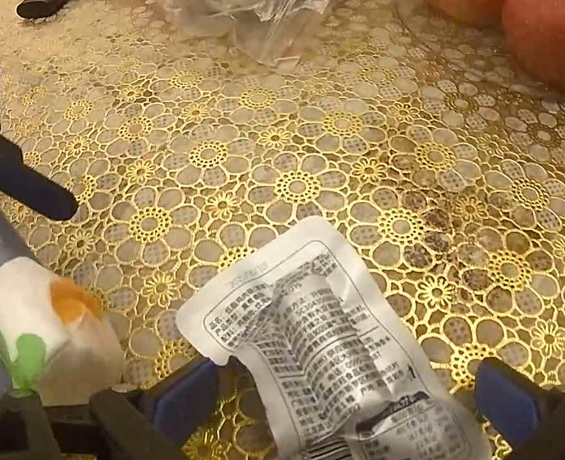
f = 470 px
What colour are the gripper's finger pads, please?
Dark blue
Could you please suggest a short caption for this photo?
Printed packet on a floral tablecloth
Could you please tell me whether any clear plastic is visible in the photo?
Yes, near the top.
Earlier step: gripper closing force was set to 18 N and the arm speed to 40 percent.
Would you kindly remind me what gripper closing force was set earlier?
The gripper closing force was set to 18 N.
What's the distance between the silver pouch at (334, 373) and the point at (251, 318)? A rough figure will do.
Approx. 3 cm
